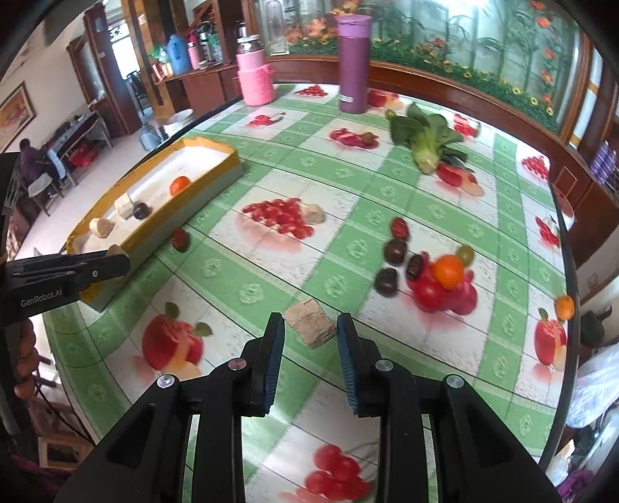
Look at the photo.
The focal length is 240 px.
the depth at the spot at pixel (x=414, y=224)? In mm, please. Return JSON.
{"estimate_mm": 256}
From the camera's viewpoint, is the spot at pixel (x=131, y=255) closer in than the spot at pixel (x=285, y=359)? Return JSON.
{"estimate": false}
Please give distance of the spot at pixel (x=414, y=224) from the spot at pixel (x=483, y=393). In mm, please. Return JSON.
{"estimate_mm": 200}
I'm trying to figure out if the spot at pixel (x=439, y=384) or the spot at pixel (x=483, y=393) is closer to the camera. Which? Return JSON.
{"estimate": "spot at pixel (x=439, y=384)"}
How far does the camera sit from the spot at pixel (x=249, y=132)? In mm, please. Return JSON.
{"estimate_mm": 401}
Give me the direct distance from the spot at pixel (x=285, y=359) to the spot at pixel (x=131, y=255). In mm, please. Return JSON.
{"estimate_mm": 211}
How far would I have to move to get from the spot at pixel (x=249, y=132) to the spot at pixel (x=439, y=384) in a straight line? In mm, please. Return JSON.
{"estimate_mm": 468}
